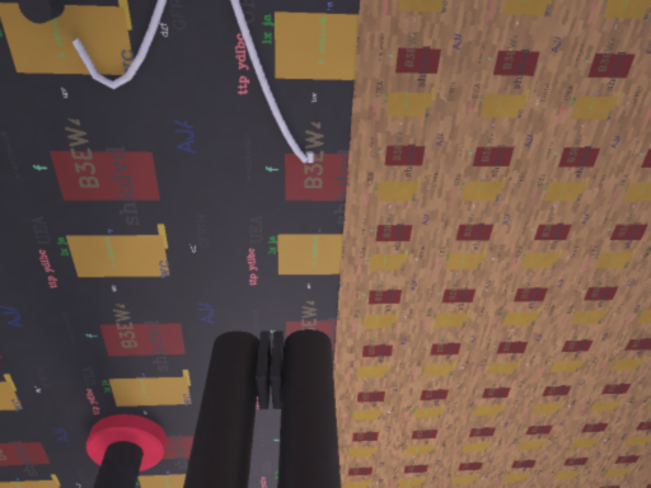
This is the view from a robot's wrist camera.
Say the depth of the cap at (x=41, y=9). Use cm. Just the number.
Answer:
32.1
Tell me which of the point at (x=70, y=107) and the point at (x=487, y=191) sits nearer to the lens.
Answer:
point at (x=70, y=107)
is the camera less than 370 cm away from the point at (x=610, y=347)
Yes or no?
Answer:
Yes.
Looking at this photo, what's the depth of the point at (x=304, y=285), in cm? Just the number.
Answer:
49.5
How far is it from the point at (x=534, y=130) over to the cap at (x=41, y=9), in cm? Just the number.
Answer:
127.5
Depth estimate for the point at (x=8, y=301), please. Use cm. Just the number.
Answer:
48.0
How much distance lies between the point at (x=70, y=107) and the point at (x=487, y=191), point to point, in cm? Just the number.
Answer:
124.7
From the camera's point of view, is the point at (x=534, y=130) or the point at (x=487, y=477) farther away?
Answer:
point at (x=487, y=477)
